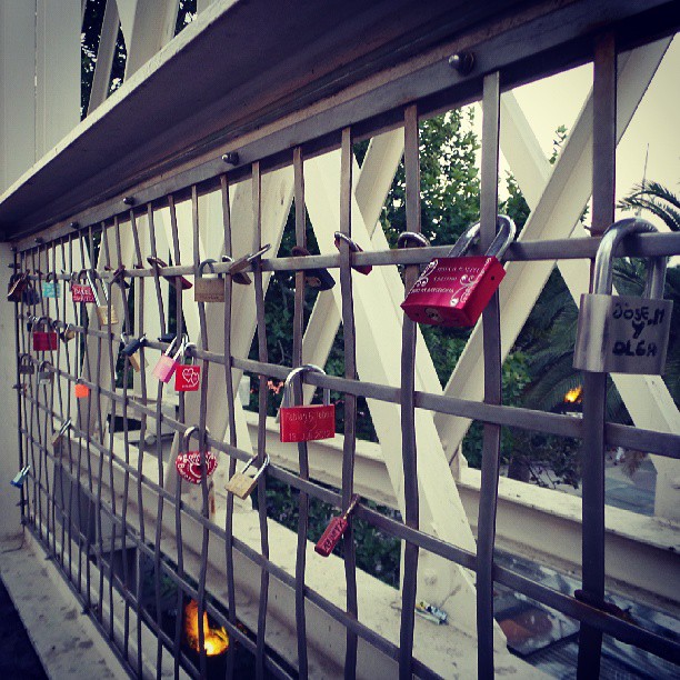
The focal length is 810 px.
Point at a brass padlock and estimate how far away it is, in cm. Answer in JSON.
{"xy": [102, 307], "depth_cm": 98.1}
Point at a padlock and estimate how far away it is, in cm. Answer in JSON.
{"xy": [623, 315], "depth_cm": 42.8}
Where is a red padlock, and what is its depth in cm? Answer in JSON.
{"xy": [459, 281], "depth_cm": 46.8}
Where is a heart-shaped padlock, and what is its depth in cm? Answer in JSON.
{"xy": [193, 460], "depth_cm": 78.5}
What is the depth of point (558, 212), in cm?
111.7
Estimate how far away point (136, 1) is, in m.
0.904
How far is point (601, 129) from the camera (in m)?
0.451
